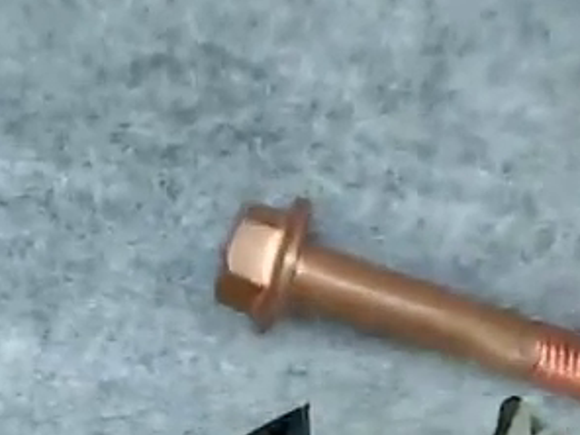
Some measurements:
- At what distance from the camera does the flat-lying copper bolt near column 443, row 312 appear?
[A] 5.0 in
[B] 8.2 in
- [A] 5.0 in
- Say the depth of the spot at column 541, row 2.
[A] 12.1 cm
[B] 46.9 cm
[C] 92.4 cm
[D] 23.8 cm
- [A] 12.1 cm
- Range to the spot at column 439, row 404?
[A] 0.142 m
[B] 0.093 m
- [A] 0.142 m
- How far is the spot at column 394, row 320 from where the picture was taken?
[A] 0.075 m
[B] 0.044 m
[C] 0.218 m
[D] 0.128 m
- [D] 0.128 m
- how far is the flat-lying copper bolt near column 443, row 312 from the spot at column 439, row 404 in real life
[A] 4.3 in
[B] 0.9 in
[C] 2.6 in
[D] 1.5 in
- [B] 0.9 in
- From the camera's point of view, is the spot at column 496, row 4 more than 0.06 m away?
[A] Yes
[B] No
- [A] Yes
